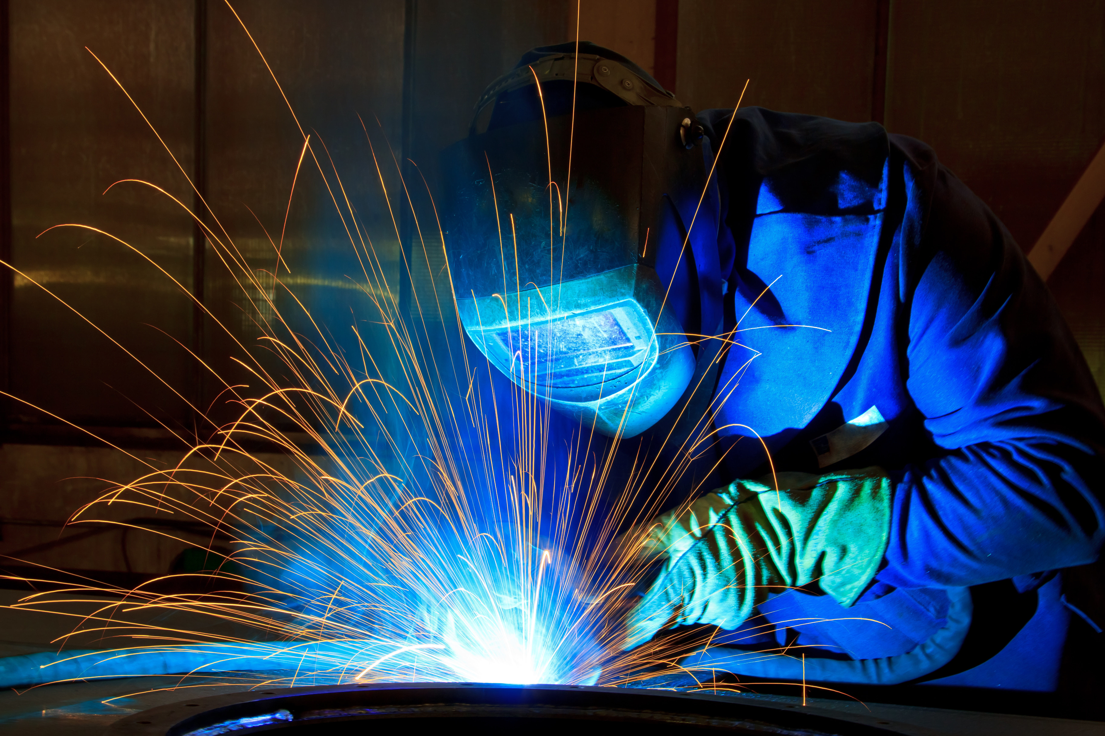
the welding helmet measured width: 20.2 centimetres
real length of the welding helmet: 30.3 centimetres
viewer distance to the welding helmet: 62.9 centimetres
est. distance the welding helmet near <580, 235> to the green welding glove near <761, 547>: 31.8 centimetres
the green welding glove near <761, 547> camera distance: 73.0 centimetres
